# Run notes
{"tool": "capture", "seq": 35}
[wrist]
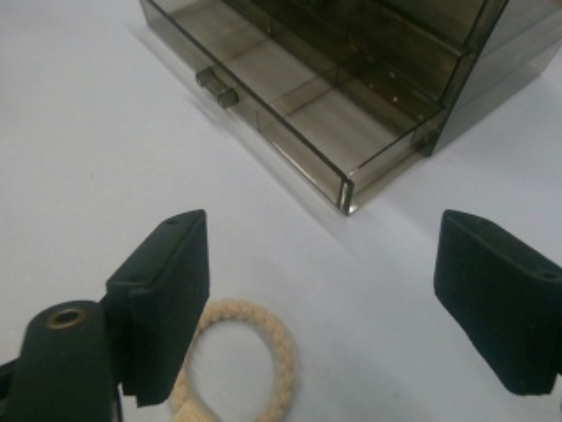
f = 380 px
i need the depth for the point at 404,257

8 inches.

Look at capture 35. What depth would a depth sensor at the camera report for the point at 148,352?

3 inches.

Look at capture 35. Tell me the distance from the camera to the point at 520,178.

9 inches.

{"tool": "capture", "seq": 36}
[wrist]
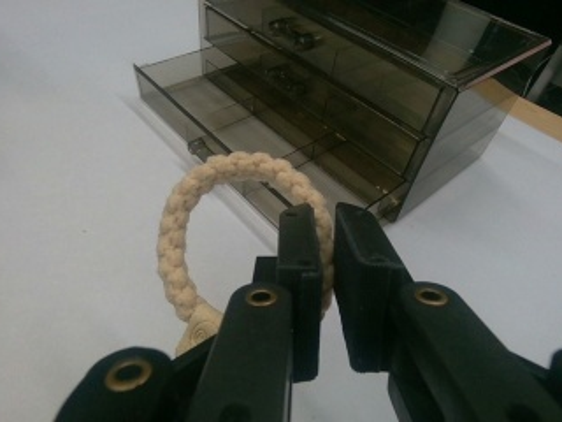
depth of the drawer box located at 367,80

9 inches.

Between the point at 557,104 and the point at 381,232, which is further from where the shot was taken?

The point at 557,104.

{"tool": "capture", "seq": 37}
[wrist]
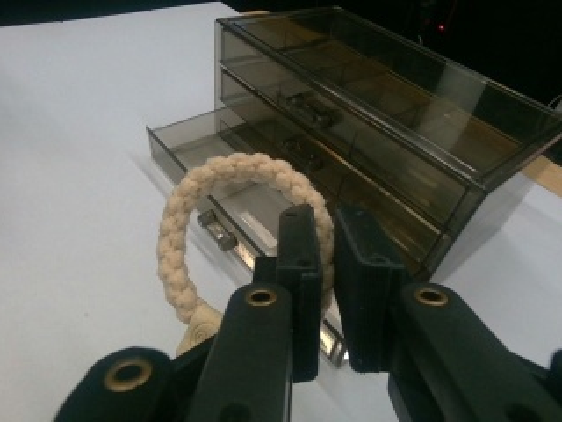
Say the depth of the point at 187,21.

22 inches.

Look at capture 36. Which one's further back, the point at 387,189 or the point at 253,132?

The point at 253,132.

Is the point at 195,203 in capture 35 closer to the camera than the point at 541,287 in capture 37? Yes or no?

Yes.

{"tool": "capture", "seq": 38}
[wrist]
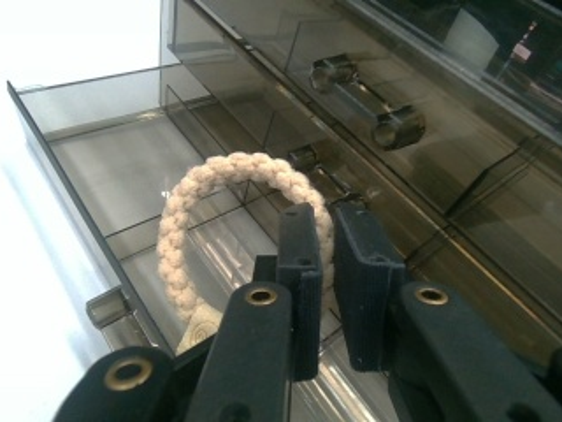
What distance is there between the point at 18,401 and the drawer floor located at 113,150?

4 inches.

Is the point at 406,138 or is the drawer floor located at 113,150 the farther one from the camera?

The drawer floor located at 113,150.

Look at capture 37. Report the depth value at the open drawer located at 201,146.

13 inches.

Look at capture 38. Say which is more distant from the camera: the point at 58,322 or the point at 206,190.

The point at 58,322.

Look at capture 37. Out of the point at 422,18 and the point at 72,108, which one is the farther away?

The point at 422,18.

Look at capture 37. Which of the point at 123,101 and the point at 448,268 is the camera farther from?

The point at 123,101.

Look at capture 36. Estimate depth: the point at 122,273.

8 inches.

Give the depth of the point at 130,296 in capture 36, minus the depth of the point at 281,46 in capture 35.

-3 inches.

